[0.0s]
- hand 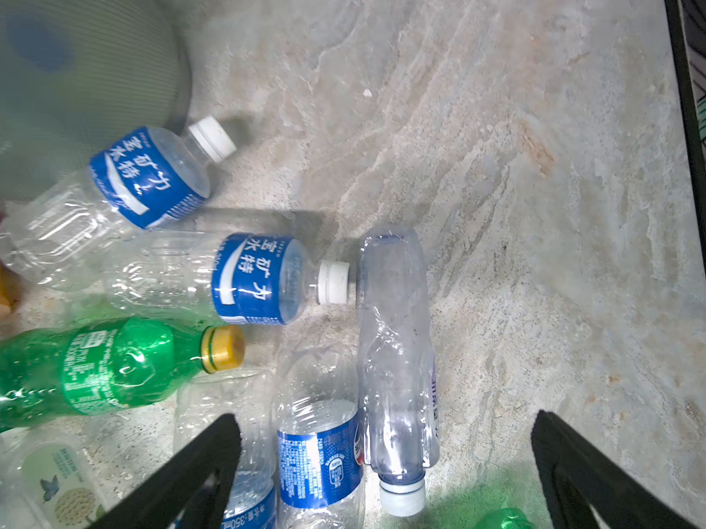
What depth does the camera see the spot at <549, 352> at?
0.239 metres
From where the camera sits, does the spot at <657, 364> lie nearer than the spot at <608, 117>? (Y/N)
Y
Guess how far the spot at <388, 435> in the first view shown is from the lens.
0.197 metres
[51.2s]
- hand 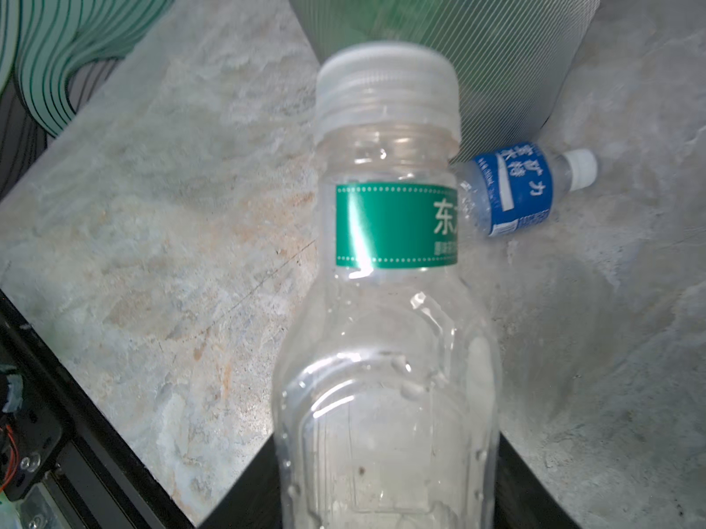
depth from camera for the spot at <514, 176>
0.202 metres
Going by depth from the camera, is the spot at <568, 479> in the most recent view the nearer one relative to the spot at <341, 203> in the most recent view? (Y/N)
N
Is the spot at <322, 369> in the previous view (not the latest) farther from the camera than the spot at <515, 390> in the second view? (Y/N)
Y
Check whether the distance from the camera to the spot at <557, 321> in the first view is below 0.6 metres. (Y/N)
Y
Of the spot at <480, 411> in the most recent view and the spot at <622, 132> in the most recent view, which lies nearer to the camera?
The spot at <480, 411> in the most recent view
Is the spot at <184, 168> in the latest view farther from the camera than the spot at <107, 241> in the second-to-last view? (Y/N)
Y
